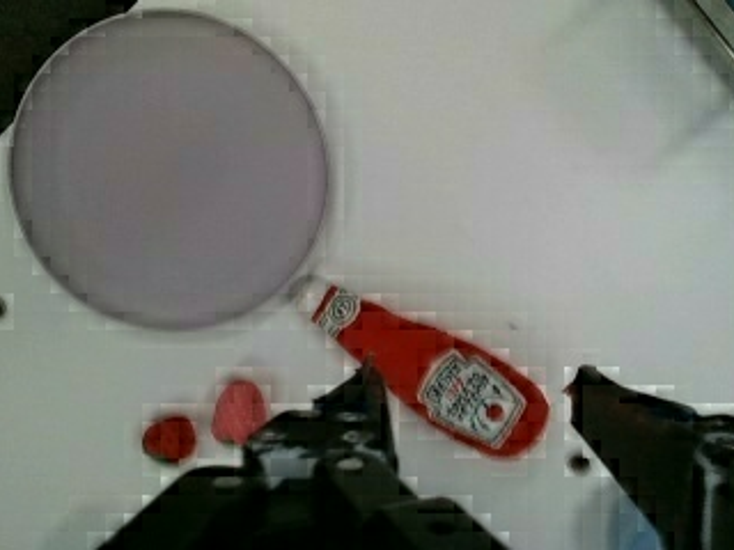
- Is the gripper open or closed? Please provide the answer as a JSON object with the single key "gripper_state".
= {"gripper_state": "open"}
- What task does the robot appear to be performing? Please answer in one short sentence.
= The robot appears to be reaching for the ketchup bottle in order to pick it up.
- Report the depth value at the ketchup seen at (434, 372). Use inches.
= 20.3
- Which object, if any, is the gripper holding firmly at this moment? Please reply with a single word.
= None
